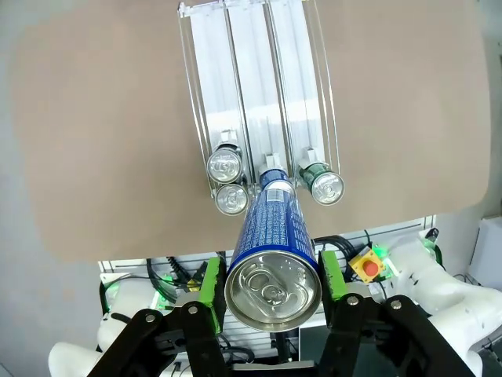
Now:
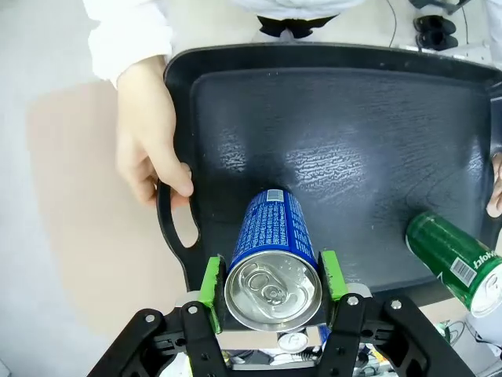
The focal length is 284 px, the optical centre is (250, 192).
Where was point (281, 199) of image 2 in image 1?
on the gripper
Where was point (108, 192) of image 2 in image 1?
[68, 97]
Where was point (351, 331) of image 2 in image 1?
on the gripper
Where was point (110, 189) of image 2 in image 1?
[70, 93]
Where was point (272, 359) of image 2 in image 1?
hidden
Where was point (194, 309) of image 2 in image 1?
on the gripper
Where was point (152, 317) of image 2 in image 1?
on the gripper
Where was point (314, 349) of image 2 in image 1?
hidden
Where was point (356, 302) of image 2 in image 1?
on the gripper
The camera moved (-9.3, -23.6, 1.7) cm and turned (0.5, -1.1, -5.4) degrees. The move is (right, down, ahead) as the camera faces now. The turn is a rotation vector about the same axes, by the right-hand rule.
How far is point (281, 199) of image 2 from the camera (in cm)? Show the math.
Match in image 1: it moves with the camera, so can't triangulate
Estimated depth ≈ 22.2 cm
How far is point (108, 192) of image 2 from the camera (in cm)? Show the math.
Match in image 1: (68, 97)
Lens distortion: too large to triangulate
Estimated depth ≈ 49.0 cm
